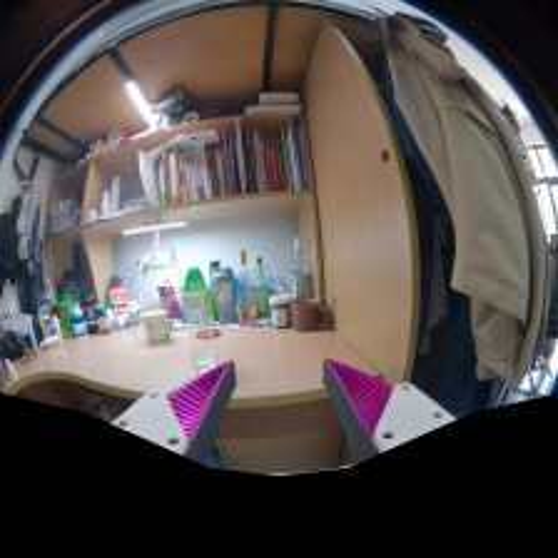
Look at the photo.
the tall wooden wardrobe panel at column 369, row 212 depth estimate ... 39.7 centimeters
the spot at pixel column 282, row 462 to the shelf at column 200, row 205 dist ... 94.4 centimeters
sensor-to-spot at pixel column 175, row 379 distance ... 39.1 centimeters
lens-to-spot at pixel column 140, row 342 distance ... 60.4 centimeters
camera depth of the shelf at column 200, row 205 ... 69.6 centimeters
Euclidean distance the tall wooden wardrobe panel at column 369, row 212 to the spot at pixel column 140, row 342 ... 76.6 centimeters
